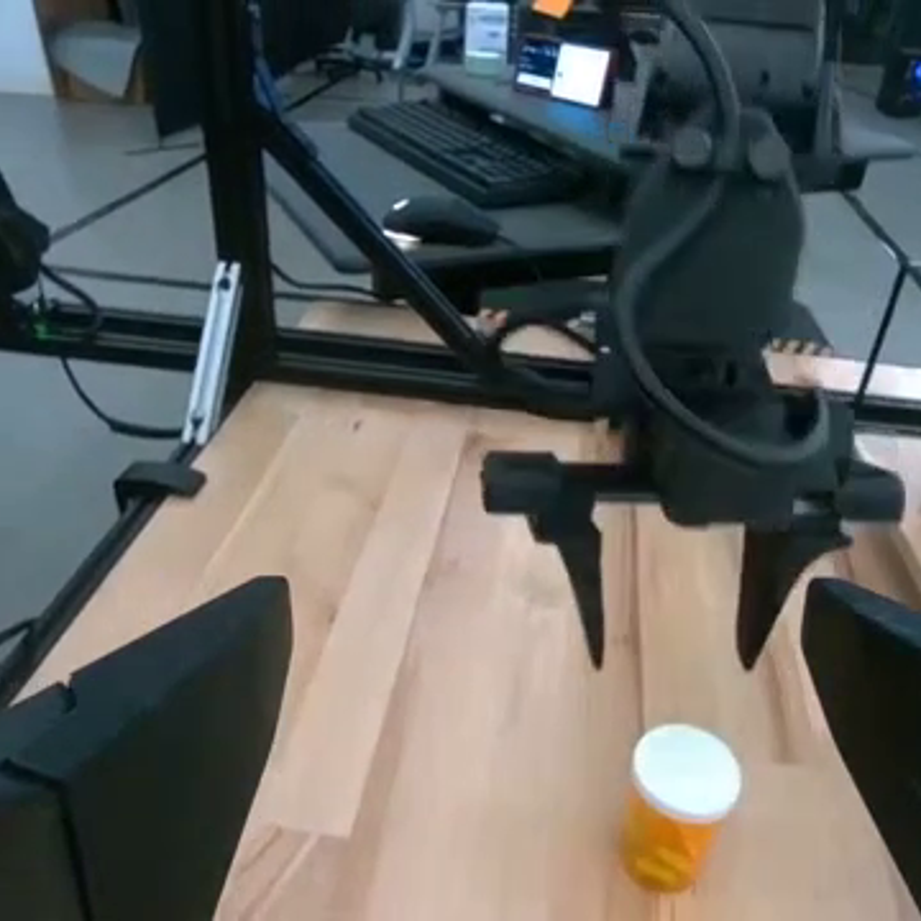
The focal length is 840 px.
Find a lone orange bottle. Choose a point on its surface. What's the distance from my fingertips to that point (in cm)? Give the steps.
Where the fingertips would meet: at (561, 608), depth ~ 10.9 cm
Lone orange bottle: at (684, 807), depth ~ 33.7 cm
Ahead = object depth - fingertip depth = 33.7 - 10.9 = 22.8 cm
Right of the fingertips ~ 7.2 cm
Down from the fingertips ~ 12.0 cm
Distance = sqrt(ahead**2 + right**2 + down**2) = sqrt(22.8**2 + 7.2**2 + 12.0**2) = 26.8 cm
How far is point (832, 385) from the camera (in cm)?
78.0
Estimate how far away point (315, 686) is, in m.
0.460
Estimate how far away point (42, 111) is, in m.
4.718
